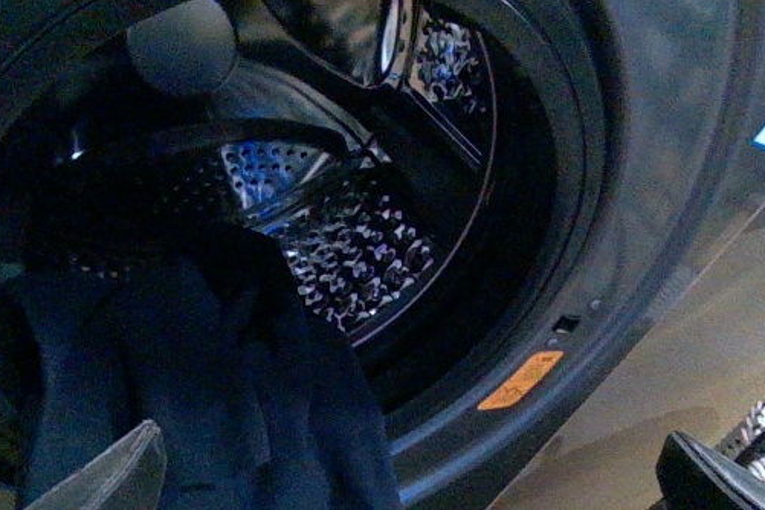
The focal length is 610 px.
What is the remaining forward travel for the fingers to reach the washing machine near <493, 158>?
11.8 in

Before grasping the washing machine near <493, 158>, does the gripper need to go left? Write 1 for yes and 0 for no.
0

